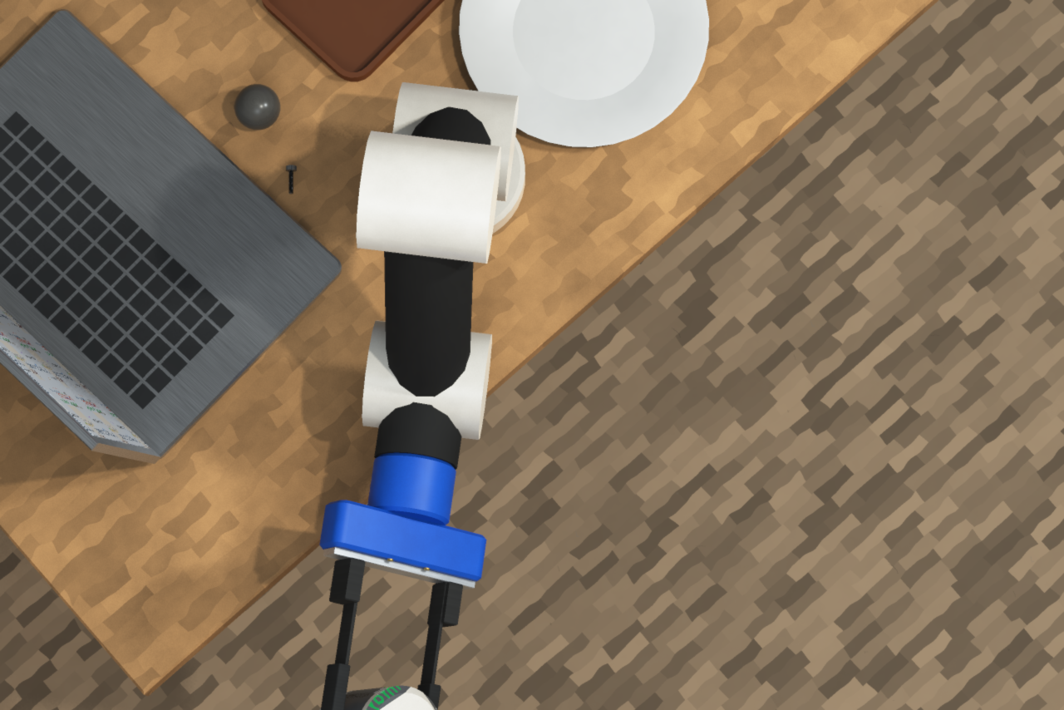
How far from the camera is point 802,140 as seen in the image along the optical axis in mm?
3130

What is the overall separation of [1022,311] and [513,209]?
42.33 inches

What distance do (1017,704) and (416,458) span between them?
1.204 meters

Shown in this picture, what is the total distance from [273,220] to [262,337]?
0.334ft

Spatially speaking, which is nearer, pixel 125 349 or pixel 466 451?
pixel 125 349

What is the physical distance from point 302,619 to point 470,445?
28.5cm

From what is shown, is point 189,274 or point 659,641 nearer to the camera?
point 189,274

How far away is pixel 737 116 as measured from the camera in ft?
7.352

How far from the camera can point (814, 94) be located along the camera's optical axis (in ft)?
7.364

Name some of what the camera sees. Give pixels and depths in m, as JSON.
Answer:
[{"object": "ball", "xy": [257, 106], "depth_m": 2.202}]

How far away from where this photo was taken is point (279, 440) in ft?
7.183

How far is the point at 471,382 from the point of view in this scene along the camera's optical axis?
2.061 m

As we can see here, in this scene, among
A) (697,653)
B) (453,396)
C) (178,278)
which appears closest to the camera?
(453,396)

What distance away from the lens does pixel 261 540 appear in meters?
2.174

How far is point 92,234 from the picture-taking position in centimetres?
220.8

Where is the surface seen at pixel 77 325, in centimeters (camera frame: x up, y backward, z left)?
(2.5, -219.4, 38.6)

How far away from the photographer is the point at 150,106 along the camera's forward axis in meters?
2.230

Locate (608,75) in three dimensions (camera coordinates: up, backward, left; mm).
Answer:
(243, -2243, -67)
